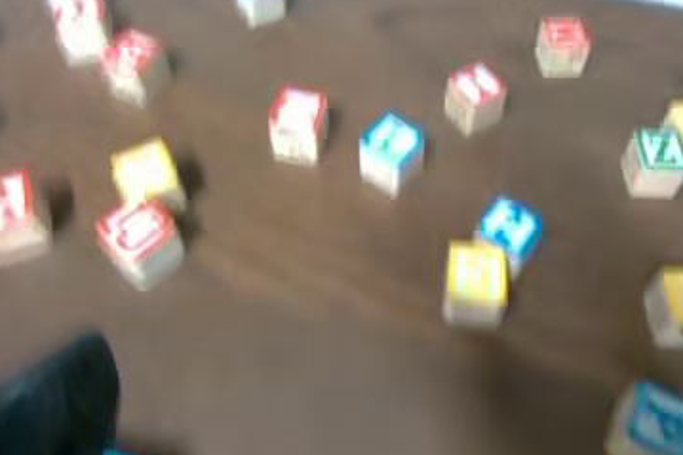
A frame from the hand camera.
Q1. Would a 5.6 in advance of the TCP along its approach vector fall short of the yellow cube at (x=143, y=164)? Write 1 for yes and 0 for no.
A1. 1

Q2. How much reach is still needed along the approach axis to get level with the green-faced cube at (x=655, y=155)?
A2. Roughly 27.7 cm.

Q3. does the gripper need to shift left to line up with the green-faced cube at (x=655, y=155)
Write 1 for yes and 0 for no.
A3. 0

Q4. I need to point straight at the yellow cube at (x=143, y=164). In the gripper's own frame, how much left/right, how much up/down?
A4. To line the gripper up with the yellow cube at (x=143, y=164) in its own frame, it should move 15.8 cm to the left and 8.7 cm down.

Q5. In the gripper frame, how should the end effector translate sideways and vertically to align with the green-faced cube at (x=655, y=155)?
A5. It's 14.9 cm to the right and 9.5 cm down.

